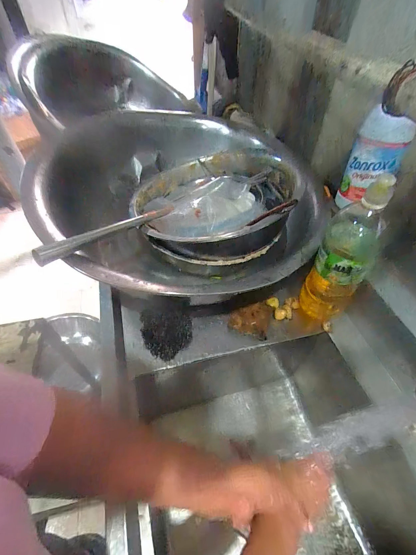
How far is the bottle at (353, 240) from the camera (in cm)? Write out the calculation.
Opposite edges: (382, 174), (318, 323)
Physical size ≈ 28.3 cm
Size in pixels = sqrt((382 - 318)^2 + (323 - 174)^2) = 162 px
Focal length ≈ 270 px
Distance = focal length * physical size / size in pixels = 270 * 28.3 / 162 = 47.2 cm
